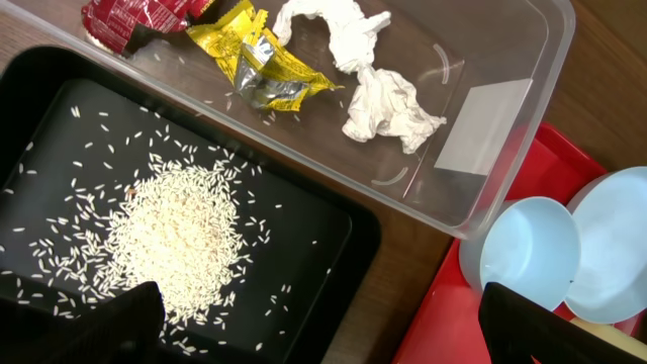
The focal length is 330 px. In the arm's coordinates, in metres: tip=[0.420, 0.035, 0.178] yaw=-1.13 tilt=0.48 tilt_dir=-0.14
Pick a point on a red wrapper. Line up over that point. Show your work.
Red wrapper: pixel (113, 16)
Going straight down, the gripper lands at: (260, 210)
Offset right in the image ≈ -0.098 m
Offset up in the image ≈ 0.134 m
Image right, in the arm's axes = (cos(yaw), sin(yaw)) = (cos(-1.13), sin(-1.13)) = (0.427, -0.904)
Image up, in the arm's axes = (-sin(yaw), cos(yaw)) = (0.904, 0.427)
Move = offset right × image right + offset up × image up = -0.098 × (0.427, -0.904) + 0.134 × (0.904, 0.427) = (0.079, 0.146) m
New position = tip + move = (0.420, 0.035) + (0.079, 0.146) = (0.499, 0.181) m
Distance to move = √(0.079² + 0.146²) = 0.166 m
Lined up already (within 0.02 m)? 0.166 ≥ 0.02, so no
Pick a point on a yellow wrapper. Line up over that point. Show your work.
Yellow wrapper: pixel (239, 28)
Going straight down, the gripper lands at: (260, 210)
Offset right in the image ≈ -0.018 m
Offset up in the image ≈ 0.139 m
Image right, in the arm's axes = (cos(yaw), sin(yaw)) = (cos(-1.13), sin(-1.13)) = (0.427, -0.904)
Image up, in the arm's axes = (-sin(yaw), cos(yaw)) = (0.904, 0.427)
Move = offset right × image right + offset up × image up = -0.018 × (0.427, -0.904) + 0.139 × (0.904, 0.427) = (0.118, 0.076) m
New position = tip + move = (0.420, 0.035) + (0.118, 0.076) = (0.538, 0.111) m
Distance to move = √(0.118² + 0.076²) = 0.140 m
Lined up already (within 0.02 m)? 0.140 ≥ 0.02, so no
